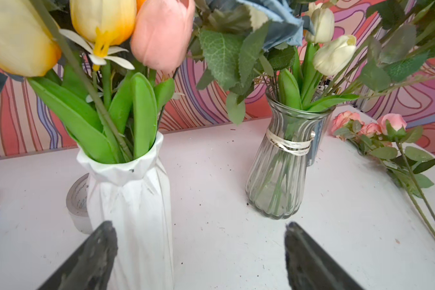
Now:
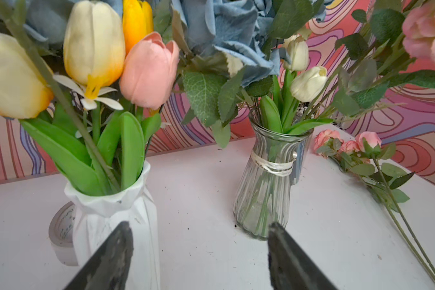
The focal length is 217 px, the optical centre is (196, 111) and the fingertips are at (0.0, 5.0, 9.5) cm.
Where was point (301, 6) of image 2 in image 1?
out of view
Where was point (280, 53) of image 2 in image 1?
[304, 21]
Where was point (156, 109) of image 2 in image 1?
[169, 72]
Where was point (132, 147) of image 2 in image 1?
[144, 114]
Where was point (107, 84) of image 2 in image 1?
[117, 42]
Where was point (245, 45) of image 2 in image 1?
out of view
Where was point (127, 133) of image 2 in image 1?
[139, 98]
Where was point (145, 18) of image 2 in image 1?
out of view
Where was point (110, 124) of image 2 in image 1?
[121, 89]
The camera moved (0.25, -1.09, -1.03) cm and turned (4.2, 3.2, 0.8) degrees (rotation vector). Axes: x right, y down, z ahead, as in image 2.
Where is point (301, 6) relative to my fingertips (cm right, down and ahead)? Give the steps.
In image 1: out of view, so can't triangulate
Estimated depth ≈ 18.0 cm
Right of the camera ≈ 8.7 cm
Down from the camera ≈ -8.1 cm
Offset = (right, down, depth) − fingertips = (8.7, -8.1, 18.0) − (0.0, 5.0, 9.5) = (8.7, -13.1, 8.5) cm
Between the fingers? no
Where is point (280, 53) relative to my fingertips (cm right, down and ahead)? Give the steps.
In image 1: (304, 21)
Lens distortion: small, but non-square pixels can throw off triangulation
Estimated depth ≈ 28.1 cm
Right of the camera ≈ 10.9 cm
Down from the camera ≈ -7.0 cm
Offset = (right, down, depth) − fingertips = (10.9, -7.0, 28.1) − (0.0, 5.0, 9.5) = (10.9, -12.0, 18.6) cm
Between the fingers? no
